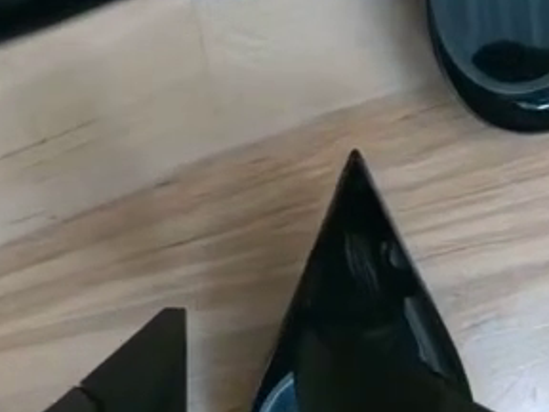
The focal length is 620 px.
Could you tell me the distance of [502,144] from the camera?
0.410 ft

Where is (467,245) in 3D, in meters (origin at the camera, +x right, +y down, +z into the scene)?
(0.038, 0.008, 0.131)

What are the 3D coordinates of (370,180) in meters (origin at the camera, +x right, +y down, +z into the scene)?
(0.017, -0.005, 0.117)

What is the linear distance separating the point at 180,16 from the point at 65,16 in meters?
0.019

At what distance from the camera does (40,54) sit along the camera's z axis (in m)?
0.098

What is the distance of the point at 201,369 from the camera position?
0.124m

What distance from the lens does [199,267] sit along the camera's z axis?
0.117m

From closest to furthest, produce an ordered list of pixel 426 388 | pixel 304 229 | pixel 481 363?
1. pixel 426 388
2. pixel 304 229
3. pixel 481 363

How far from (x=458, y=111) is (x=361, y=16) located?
26 mm

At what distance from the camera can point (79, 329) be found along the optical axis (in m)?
0.115

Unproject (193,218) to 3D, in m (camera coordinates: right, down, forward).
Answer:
(-0.015, 0.002, 0.113)

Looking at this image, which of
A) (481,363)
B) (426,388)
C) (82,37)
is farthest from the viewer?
(481,363)

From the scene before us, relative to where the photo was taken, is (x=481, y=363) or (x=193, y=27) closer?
(x=193, y=27)

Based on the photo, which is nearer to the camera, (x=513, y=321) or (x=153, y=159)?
(x=153, y=159)

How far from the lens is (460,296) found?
13.4 cm

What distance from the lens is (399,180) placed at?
0.122 metres

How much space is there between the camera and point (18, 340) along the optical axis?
11.2 cm

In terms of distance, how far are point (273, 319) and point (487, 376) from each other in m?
0.053

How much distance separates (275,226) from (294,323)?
0.019 m

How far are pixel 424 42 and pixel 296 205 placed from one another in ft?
0.118

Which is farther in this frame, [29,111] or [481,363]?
[481,363]

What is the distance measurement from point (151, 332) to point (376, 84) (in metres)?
0.059

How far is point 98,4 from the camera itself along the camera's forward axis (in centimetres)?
9.8
